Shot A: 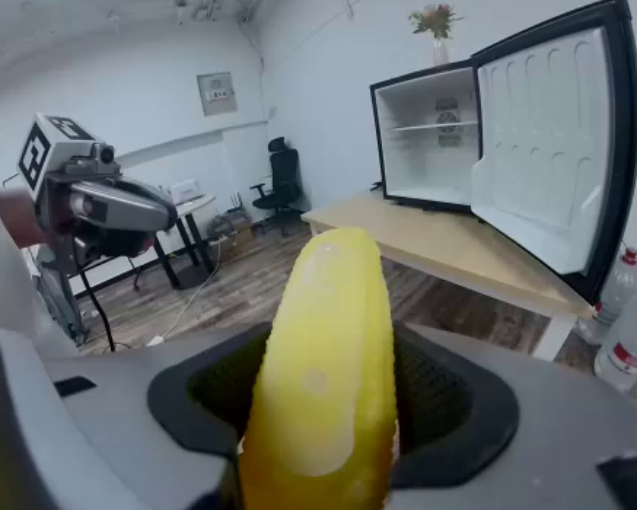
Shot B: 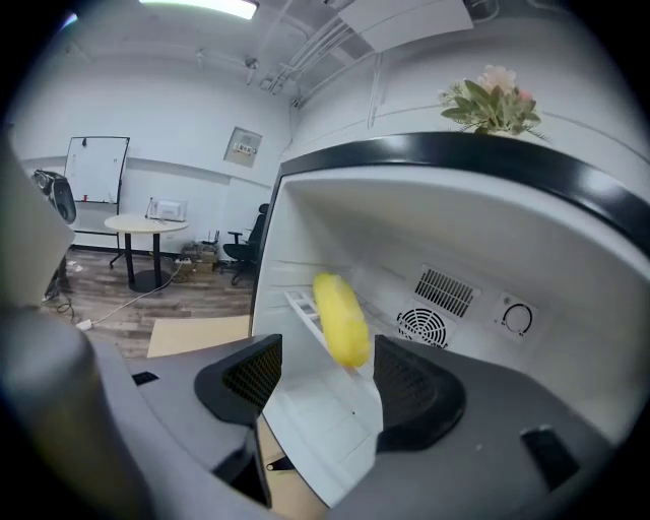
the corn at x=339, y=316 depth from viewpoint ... 14 centimeters
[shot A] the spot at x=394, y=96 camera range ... 69 centimeters
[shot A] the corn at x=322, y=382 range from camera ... 9 centimeters
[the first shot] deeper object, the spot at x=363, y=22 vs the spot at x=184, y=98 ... The spot at x=184, y=98
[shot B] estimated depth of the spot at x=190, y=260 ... 184 centimeters
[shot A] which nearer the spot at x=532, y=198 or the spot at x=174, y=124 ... The spot at x=532, y=198
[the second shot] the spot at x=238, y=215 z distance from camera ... 234 centimeters
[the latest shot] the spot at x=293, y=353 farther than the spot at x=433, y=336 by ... 10 centimeters
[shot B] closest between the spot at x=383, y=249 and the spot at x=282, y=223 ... The spot at x=282, y=223
